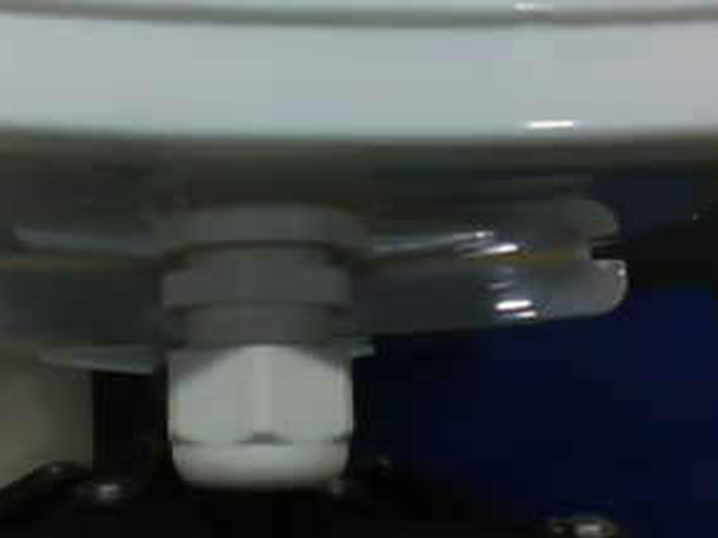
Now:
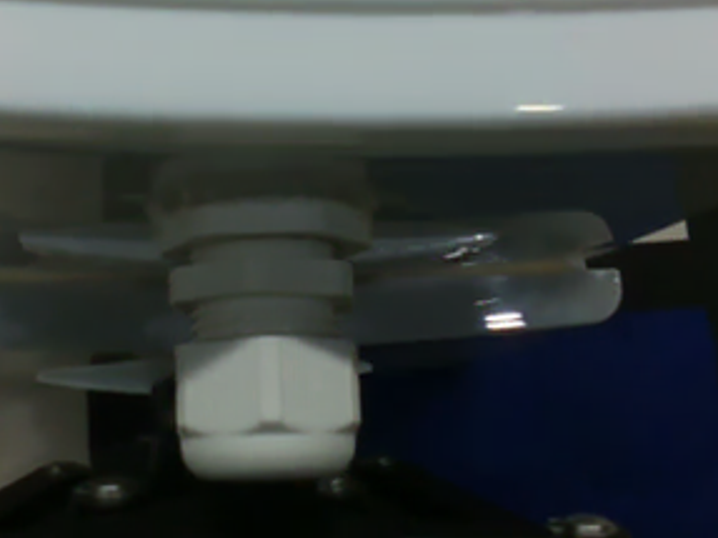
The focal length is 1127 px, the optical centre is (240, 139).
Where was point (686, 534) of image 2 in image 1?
[688, 514]
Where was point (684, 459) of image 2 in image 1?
[688, 440]
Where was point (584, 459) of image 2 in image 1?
[587, 439]
